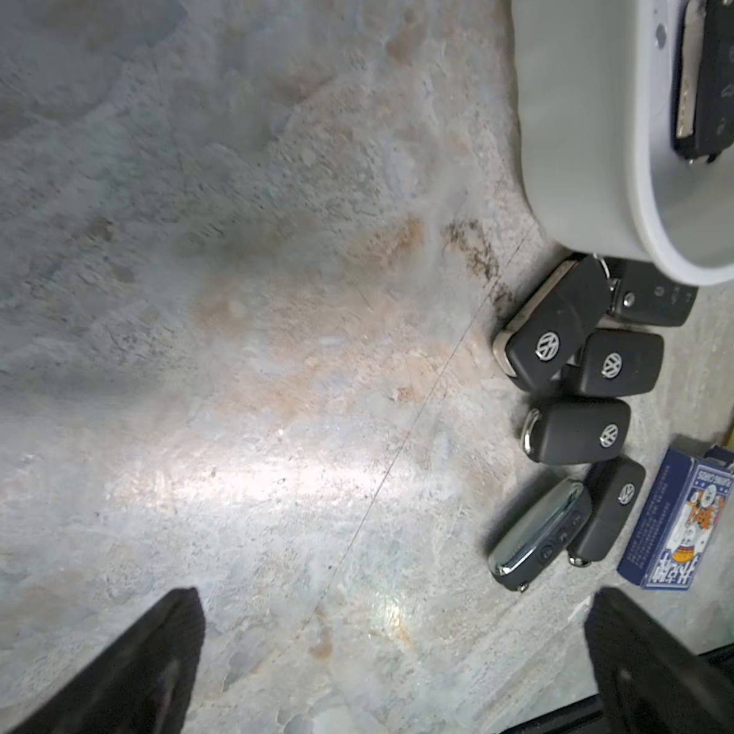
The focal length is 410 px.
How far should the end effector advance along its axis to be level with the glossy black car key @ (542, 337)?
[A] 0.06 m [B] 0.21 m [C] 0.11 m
C

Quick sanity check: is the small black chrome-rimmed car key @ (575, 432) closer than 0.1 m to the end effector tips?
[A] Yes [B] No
B

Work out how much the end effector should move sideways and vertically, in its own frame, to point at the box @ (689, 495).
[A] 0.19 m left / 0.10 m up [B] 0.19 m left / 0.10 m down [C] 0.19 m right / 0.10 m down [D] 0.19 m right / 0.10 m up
C

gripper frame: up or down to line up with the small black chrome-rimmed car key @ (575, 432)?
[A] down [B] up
A

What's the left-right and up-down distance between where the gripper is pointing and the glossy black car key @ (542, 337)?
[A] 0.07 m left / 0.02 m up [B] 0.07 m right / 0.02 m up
B

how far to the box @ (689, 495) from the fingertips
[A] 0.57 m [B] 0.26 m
B

